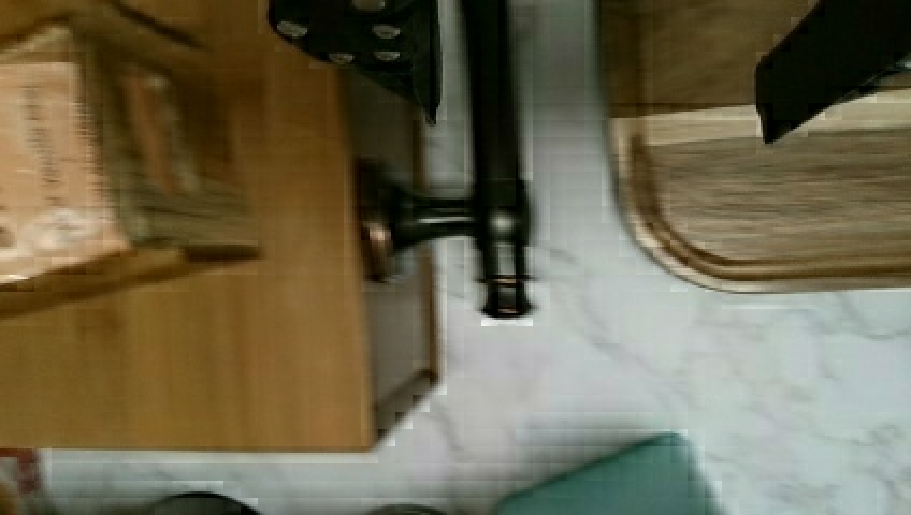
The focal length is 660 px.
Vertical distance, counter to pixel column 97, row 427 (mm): 124
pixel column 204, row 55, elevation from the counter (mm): 129
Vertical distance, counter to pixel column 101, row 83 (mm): 185
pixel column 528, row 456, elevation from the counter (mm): 0
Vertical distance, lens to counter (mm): 349
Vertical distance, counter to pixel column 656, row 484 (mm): 20
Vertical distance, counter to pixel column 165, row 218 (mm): 174
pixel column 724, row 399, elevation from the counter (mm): 0
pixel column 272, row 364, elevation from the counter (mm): 126
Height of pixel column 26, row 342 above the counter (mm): 124
